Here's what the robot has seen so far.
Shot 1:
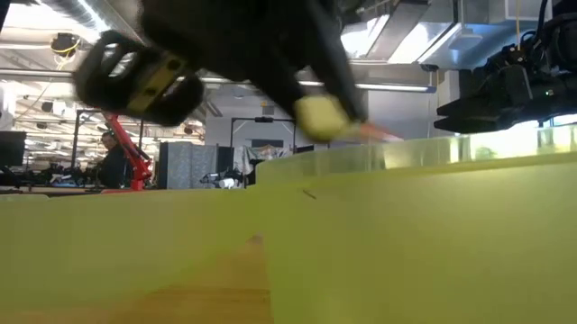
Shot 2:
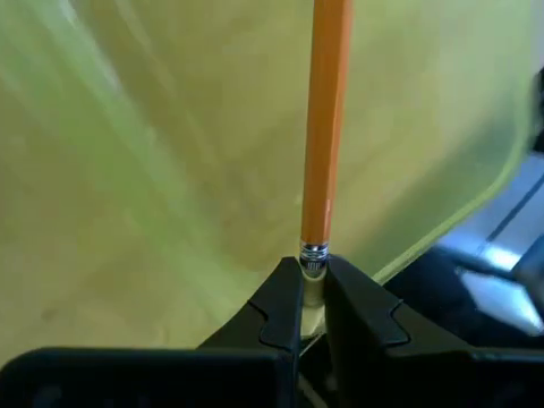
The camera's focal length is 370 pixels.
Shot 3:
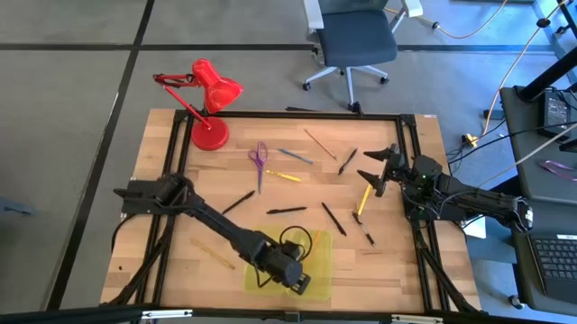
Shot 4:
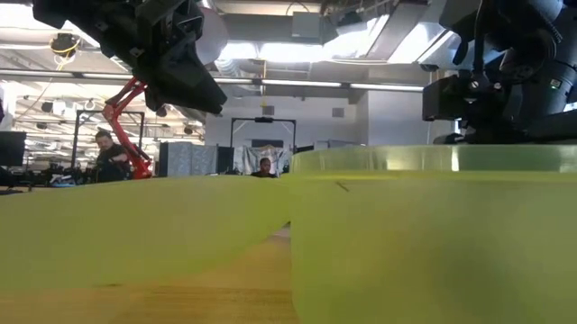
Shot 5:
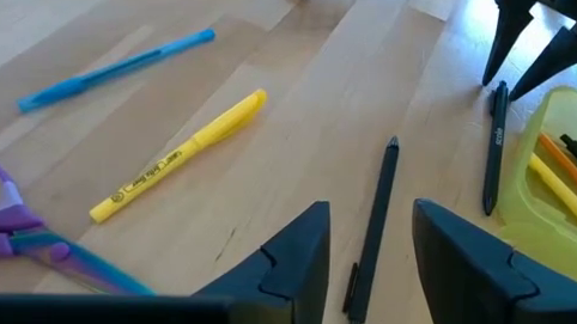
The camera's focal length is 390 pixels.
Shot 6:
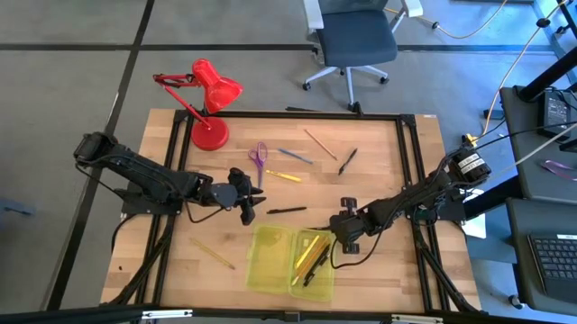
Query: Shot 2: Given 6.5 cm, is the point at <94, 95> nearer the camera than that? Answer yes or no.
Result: no
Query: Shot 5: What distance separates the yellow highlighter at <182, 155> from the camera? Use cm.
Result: about 26.2 cm
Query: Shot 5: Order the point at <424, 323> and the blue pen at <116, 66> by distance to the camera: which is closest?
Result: the point at <424, 323>
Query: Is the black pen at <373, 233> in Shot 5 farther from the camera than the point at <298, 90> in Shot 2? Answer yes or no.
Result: yes
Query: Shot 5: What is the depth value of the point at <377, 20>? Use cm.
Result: about 38.4 cm
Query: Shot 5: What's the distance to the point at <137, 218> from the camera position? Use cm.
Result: about 24.5 cm
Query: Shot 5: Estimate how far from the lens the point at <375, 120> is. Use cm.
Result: about 30.7 cm
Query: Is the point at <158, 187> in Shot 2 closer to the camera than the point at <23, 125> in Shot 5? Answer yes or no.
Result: yes
